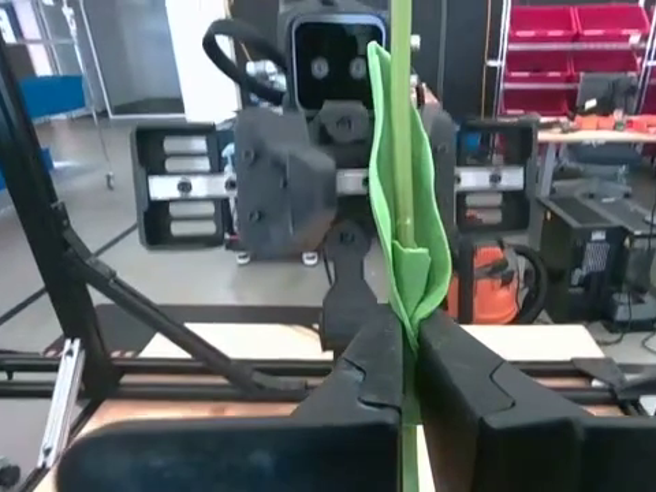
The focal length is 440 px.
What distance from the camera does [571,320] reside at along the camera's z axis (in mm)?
2147

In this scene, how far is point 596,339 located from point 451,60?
3007mm

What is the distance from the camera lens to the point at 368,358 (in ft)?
0.24

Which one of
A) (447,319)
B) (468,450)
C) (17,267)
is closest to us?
(468,450)

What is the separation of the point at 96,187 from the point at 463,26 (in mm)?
4009

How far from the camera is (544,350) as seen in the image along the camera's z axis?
665mm

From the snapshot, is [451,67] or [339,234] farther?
[451,67]

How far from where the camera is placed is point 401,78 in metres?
0.10

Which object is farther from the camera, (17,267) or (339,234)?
(17,267)

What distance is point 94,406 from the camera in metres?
0.65

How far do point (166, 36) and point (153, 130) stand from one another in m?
5.50

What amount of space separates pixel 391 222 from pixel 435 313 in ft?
0.08

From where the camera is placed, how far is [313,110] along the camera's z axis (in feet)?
0.69

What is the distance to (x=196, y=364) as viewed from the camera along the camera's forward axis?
686 mm

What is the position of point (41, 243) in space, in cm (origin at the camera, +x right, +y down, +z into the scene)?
(-34.2, -0.2, 56.0)

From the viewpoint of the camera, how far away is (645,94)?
375.0 cm

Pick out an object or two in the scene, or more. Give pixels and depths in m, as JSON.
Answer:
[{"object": "long leaf", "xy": [406, 205], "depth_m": 0.103}]

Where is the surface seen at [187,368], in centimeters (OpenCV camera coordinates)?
(-21.0, 18.6, 68.5)
